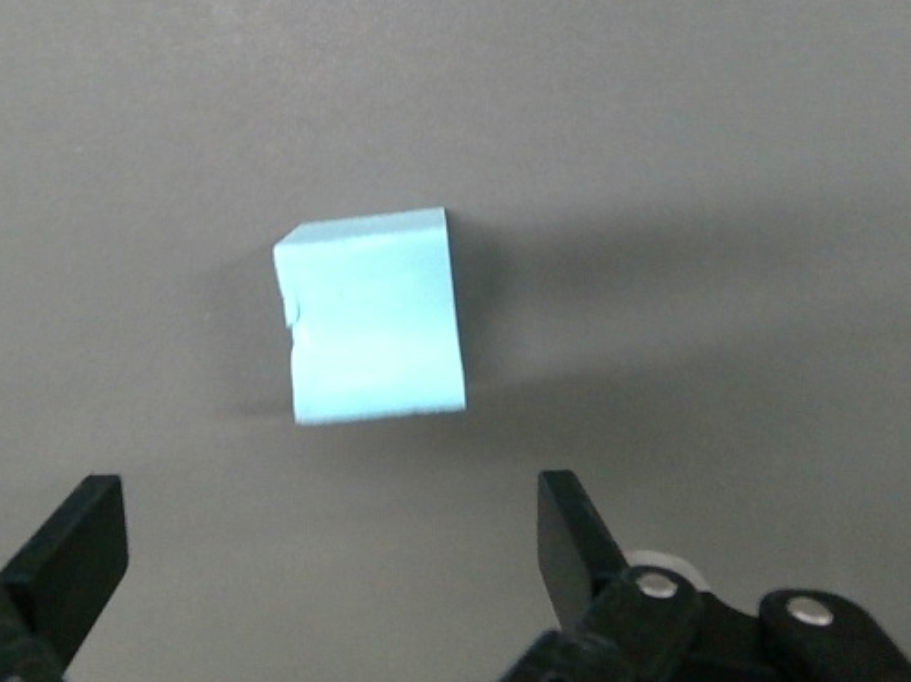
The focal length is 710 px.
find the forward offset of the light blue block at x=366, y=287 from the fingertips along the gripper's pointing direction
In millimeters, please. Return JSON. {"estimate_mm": 72}
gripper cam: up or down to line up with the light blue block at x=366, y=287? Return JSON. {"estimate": "up"}
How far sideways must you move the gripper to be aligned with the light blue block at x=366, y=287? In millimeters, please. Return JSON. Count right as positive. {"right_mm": 6}
